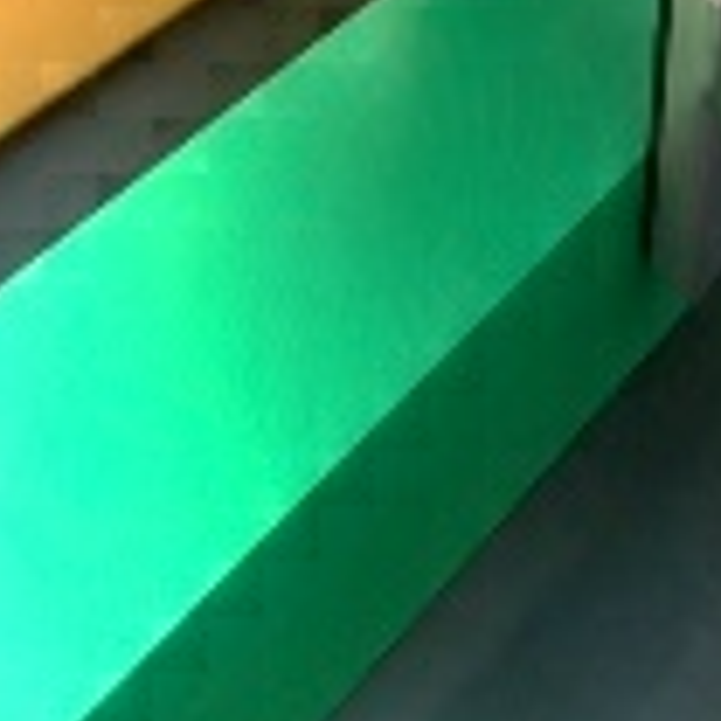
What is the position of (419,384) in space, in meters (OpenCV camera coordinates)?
(0.007, 0.002, 0.121)

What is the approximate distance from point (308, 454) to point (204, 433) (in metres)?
0.011

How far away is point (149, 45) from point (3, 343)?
75mm

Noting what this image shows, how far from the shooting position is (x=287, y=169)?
0.138m

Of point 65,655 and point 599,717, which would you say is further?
point 599,717

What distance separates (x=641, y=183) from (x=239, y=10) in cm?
8.5

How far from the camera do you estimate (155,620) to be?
109 mm

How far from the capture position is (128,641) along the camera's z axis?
109mm

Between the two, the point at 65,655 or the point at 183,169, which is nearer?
the point at 65,655

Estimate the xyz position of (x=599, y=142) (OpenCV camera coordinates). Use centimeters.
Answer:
(3.1, -2.1, 13.7)

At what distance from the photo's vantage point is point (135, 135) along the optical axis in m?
0.181

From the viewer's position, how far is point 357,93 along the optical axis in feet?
0.474

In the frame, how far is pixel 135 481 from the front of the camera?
0.117 metres

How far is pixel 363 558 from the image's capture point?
12.9 centimetres

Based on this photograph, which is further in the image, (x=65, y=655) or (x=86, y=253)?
(x=86, y=253)

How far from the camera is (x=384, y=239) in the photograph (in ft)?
0.431

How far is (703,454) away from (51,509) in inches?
3.37

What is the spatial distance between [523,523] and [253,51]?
0.082 m

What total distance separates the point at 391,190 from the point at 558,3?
1.44 inches

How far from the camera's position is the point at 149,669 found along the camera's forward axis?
10.9 centimetres

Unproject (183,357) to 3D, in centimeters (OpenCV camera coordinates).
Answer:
(-1.9, 0.0, 12.5)
